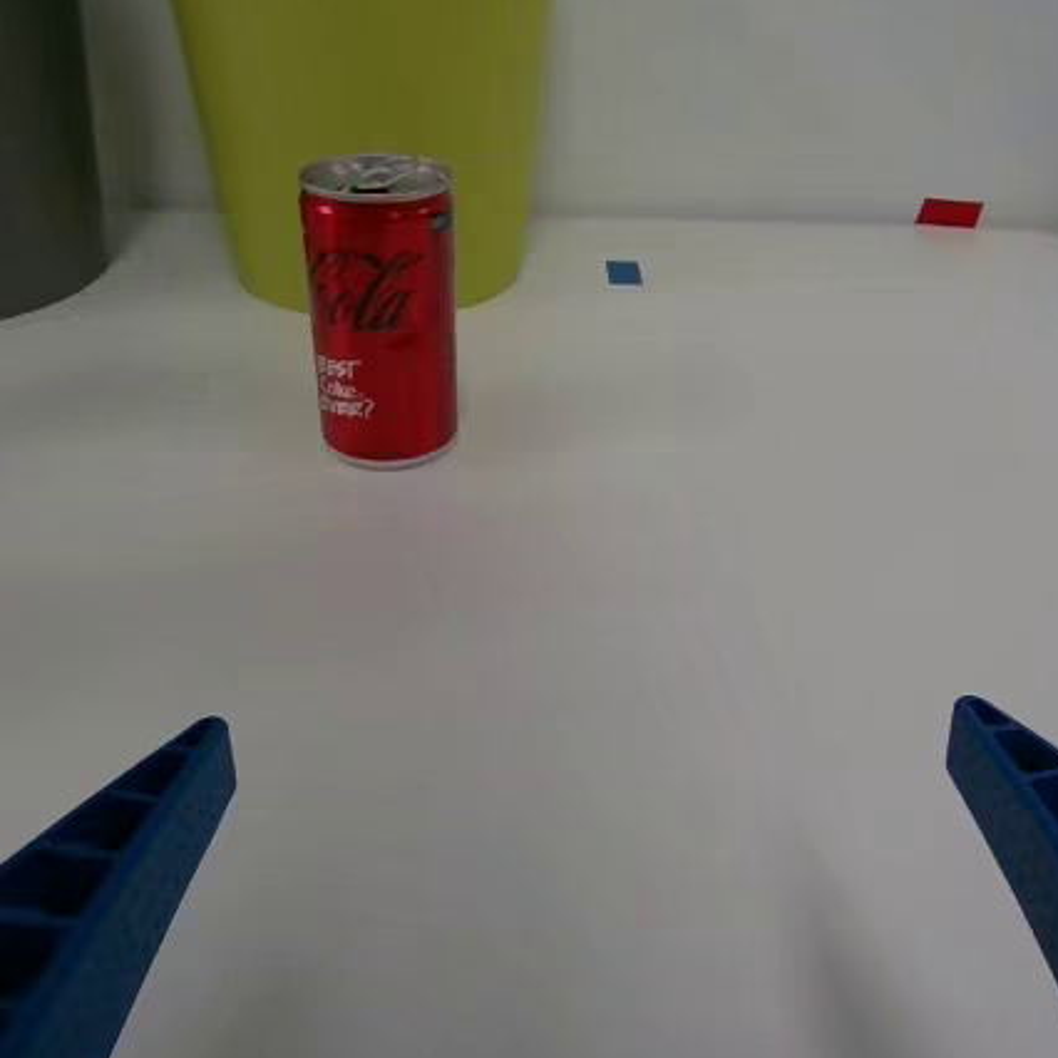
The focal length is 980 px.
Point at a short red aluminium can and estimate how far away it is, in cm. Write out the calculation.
Pixel: (378, 309)
Edge pixels: (375, 156), (383, 462)
Apparent size = sqrt((383 - 375)**2 + (462 - 156)**2) = 306 px
Physical size ~ 11.0 cm
Depth = focal length * physical size / apparent size = 980 * 11.0 / 306 = 35.2 cm
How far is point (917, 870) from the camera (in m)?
0.228
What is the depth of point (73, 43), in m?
0.464
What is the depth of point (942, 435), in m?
0.413
